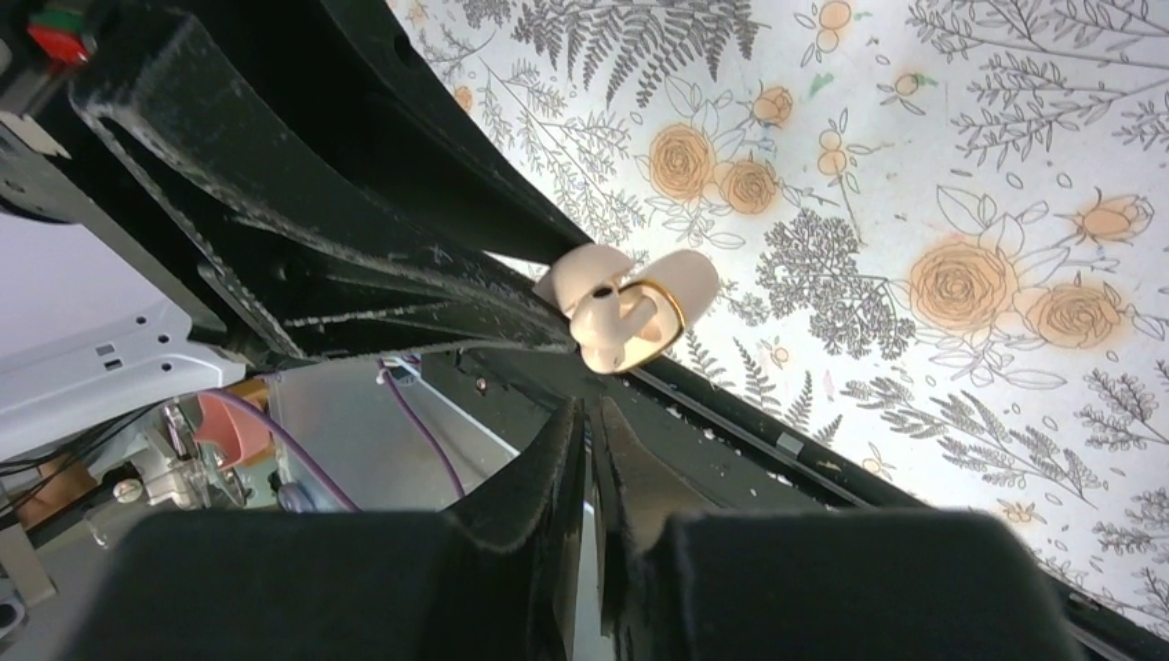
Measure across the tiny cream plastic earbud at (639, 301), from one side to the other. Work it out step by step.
Real size ≈ 3.6 cm
Edge pixels: (600, 245), (670, 344)
Size in the image = √((670 − 600)² + (344 − 245)²) = 121 px
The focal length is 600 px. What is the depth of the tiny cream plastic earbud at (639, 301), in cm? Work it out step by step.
Distance = focal length × real size ÷ size in the image = 600 × 3.6 ÷ 121 = 17.9 cm
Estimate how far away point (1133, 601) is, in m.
0.255
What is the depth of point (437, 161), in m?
0.157
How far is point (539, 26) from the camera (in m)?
0.346
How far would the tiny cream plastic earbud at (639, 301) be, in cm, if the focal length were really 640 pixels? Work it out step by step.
Distance = focal length × real size ÷ size in the image = 640 × 3.6 ÷ 121 = 19.0 cm
